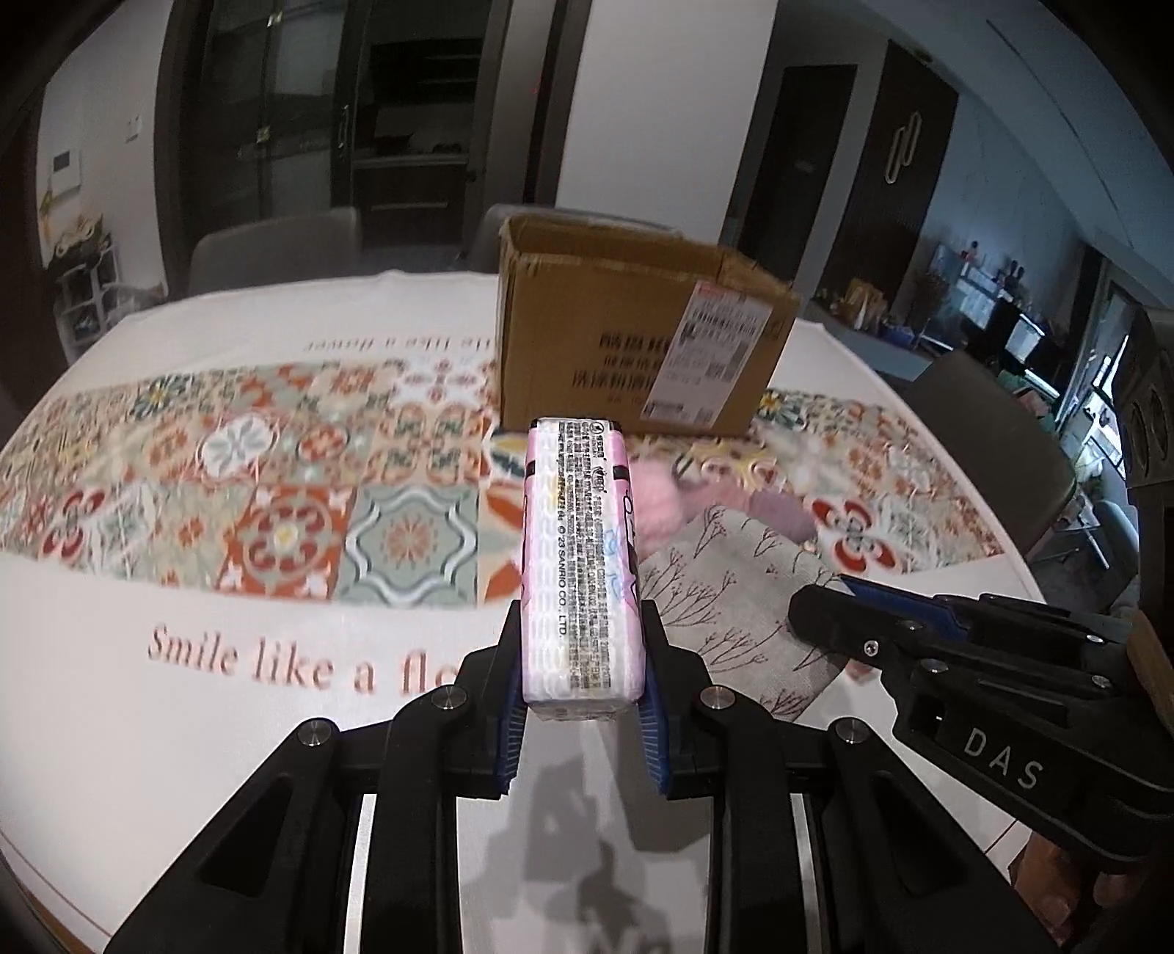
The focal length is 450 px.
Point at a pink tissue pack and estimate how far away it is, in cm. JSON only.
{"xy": [580, 558], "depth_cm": 9.7}
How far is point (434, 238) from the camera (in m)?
2.788
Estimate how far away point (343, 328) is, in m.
0.471
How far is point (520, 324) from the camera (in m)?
0.292
